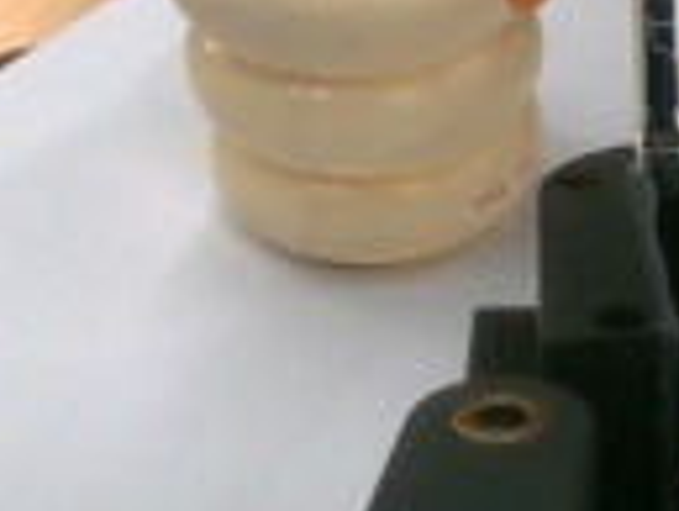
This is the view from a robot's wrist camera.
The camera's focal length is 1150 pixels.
Measured in 3D, the distance from the surface at (623, 381) to the surface at (250, 39) is 0.23 m.
Out of the surface at (134, 292) and the surface at (581, 418), the one further from the camera is the surface at (134, 292).
Between the surface at (92, 429) and the surface at (134, 292), the distance is 0.05 m.
From the camera's viewpoint, the farther of the surface at (623, 381) and the surface at (92, 429) is the surface at (92, 429).
The distance from the camera to the surface at (339, 387) is 0.32 m.
The picture puts the surface at (250, 39) at a depth of 0.31 m.
The distance between the lens and the surface at (139, 445) is 0.31 m.
